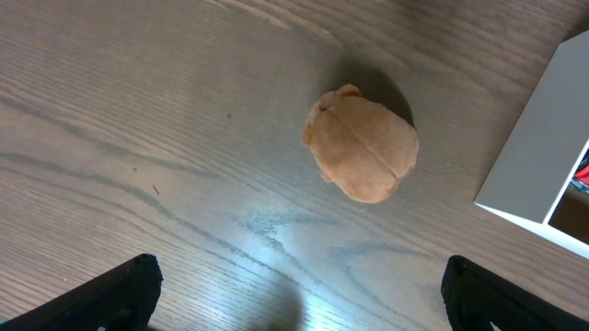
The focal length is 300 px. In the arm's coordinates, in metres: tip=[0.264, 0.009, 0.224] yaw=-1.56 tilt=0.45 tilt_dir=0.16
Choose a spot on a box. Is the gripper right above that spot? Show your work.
Box: pixel (545, 148)
Spot straight below the gripper: (311, 194)
Gap right in the picture ≈ 0.196 m
Gap up in the picture ≈ 0.048 m
Picture right, in the arm's axes = (cos(yaw), sin(yaw)) = (cos(-1.56), sin(-1.56)) = (0.011, -1.000)
Picture up, in the arm's axes = (-sin(yaw), cos(yaw)) = (1.000, 0.011)
Move = gap right × picture right + gap up × picture up = 0.196 × (0.011, -1.000) + 0.048 × (1.000, 0.011) = (0.050, -0.195) m
New position = tip + move = (0.264, 0.009) + (0.050, -0.195) = (0.314, -0.186) m
Distance to move = √(0.050² + (-0.195)²) = 0.201 m
Lined up (within 0.02 m)? 0.201 ≥ 0.02, so no
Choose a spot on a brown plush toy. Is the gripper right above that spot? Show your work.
Brown plush toy: pixel (359, 138)
Spot straight below the gripper: (311, 194)
Gap right in the picture ≈ 0.042 m
Gap up in the picture ≈ 0.056 m
Picture right, in the arm's axes = (cos(yaw), sin(yaw)) = (cos(-1.56), sin(-1.56)) = (0.011, -1.000)
Picture up, in the arm's axes = (-sin(yaw), cos(yaw)) = (1.000, 0.011)
Move = gap right × picture right + gap up × picture up = 0.042 × (0.011, -1.000) + 0.056 × (1.000, 0.011) = (0.056, -0.041) m
New position = tip + move = (0.264, 0.009) + (0.056, -0.041) = (0.320, -0.032) m
Distance to move = √(0.056² + (-0.041)²) = 0.069 m
Lined up (within 0.02 m)? 0.069 ≥ 0.02, so no
